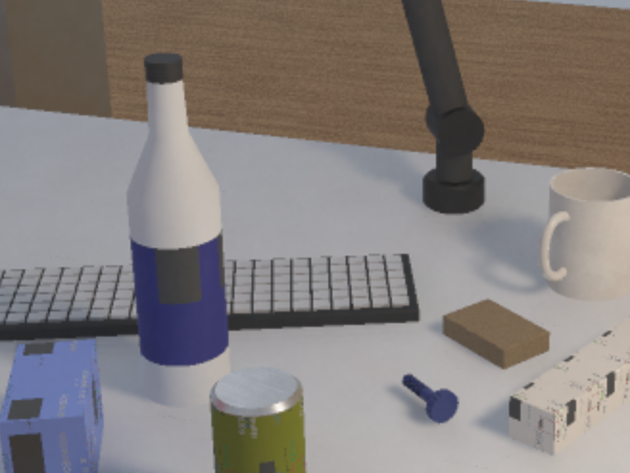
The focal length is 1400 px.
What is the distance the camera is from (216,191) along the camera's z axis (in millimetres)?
1184

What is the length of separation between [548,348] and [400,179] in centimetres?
44.8

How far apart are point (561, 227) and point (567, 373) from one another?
232 millimetres

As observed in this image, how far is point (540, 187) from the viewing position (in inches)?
65.27

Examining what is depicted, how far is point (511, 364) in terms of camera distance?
50.09 inches

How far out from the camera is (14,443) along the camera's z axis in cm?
108.3

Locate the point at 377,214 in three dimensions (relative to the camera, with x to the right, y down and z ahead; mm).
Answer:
(71, -25, 1600)

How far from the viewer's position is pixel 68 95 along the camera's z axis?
2810mm

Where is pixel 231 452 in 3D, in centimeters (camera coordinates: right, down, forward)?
(-5.8, 15.2, 101.1)

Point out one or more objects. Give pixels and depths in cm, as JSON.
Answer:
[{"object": "box", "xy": [496, 333], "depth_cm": 128.8}, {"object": "bottle", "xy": [177, 250], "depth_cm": 117.5}]

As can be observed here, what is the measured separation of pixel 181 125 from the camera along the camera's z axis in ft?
3.802

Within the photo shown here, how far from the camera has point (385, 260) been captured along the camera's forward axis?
4.777ft

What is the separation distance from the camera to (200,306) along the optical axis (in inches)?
47.30
